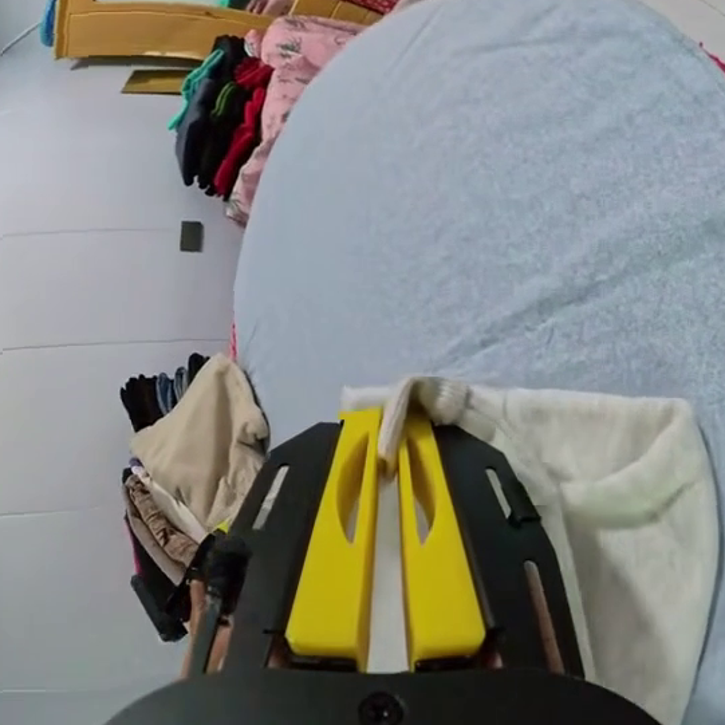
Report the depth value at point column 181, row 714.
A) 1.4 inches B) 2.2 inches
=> A
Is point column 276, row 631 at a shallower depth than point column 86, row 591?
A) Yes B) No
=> A
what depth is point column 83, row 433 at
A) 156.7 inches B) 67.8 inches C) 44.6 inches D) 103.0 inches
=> C
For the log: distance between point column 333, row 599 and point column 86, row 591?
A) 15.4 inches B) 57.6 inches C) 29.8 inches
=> B
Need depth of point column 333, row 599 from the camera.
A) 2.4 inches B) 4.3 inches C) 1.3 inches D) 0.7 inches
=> A
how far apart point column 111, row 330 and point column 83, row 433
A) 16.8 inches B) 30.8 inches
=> A
